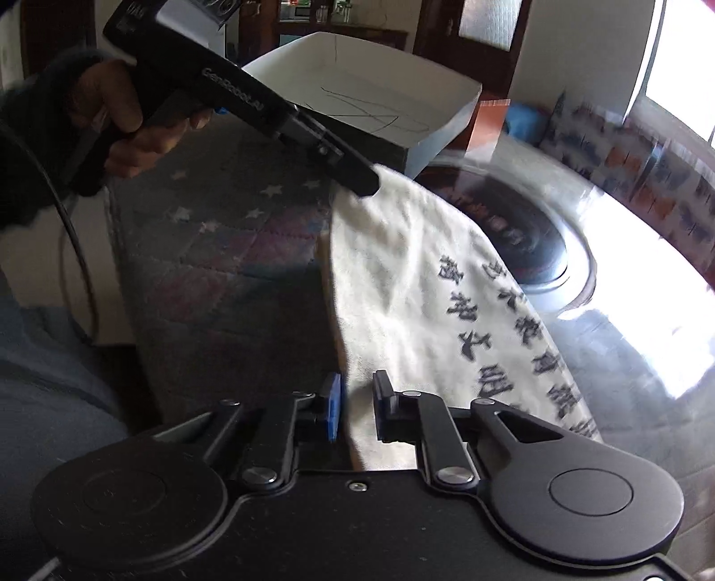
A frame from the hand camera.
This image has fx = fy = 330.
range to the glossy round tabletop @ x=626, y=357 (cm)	21
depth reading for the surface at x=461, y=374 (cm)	16
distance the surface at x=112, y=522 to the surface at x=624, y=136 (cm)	192
